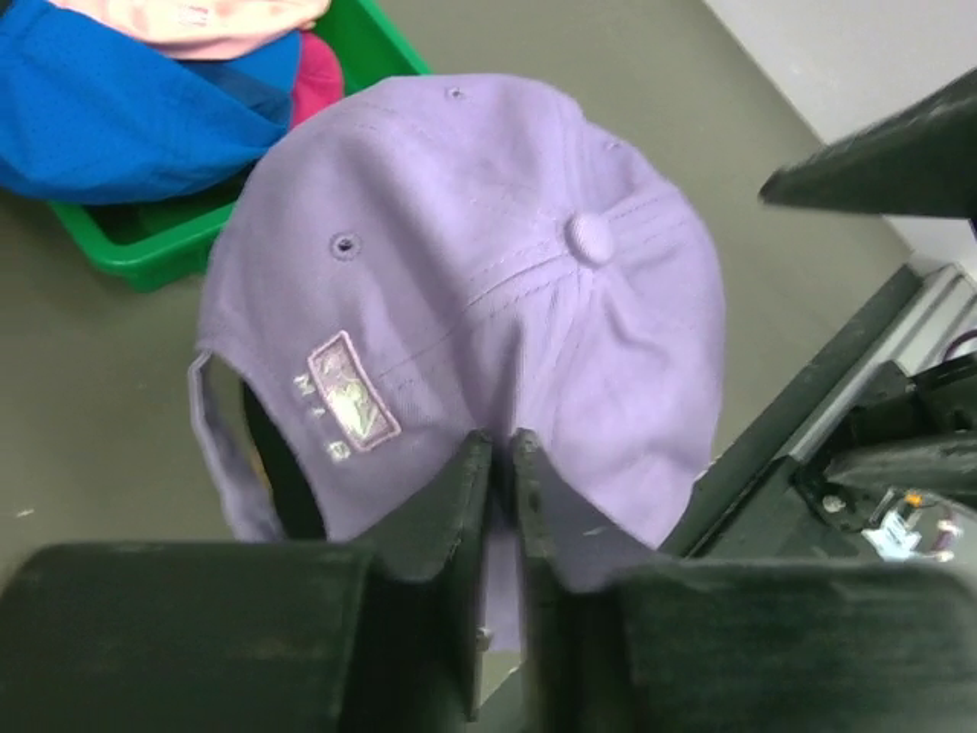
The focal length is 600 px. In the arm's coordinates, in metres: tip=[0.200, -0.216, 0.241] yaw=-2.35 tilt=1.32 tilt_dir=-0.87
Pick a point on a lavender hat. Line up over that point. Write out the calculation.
Lavender hat: at (449, 260)
Spot straight below the gripper: (500, 444)
Error right in the picture ≈ -0.019 m
Error up in the picture ≈ 0.040 m
Picture right, in the arm's axes = (cos(yaw), sin(yaw)) = (cos(-2.35), sin(-2.35)) = (-0.703, -0.711)
Picture up, in the arm's axes = (-sin(yaw), cos(yaw)) = (0.711, -0.703)
Move = error right × picture right + error up × picture up = -0.019 × (-0.703, -0.711) + 0.040 × (0.711, -0.703) = (0.042, -0.015) m
New position = tip + move = (0.200, -0.216) + (0.042, -0.015) = (0.242, -0.231) m
Distance to move = √(0.042² + (-0.015)²) = 0.045 m
Lined up before moving (within 0.02 m)? 0.045 ≥ 0.02, so no
